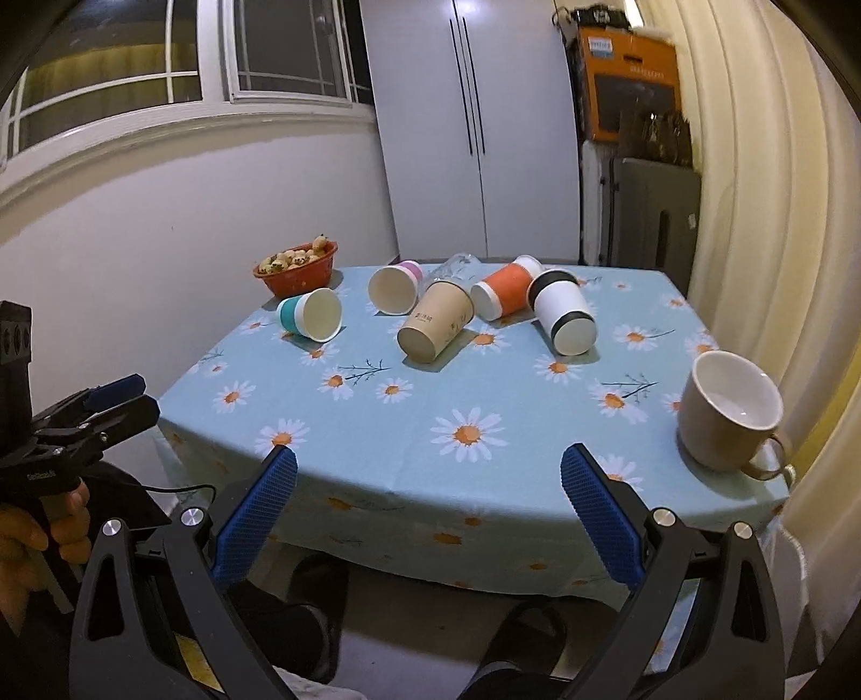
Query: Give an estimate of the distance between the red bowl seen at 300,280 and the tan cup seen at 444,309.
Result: Looks like 34.7 centimetres.
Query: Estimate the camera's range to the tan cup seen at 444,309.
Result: It's 37.3 centimetres away.
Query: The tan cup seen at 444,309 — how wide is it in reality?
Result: That'd be about 5.6 centimetres.
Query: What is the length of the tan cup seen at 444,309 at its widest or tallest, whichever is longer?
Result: around 10.3 centimetres
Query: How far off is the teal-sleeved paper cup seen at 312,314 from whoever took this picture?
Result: 43.1 centimetres or so.
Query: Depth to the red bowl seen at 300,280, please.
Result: The camera is 58.5 centimetres from the red bowl seen at 300,280.
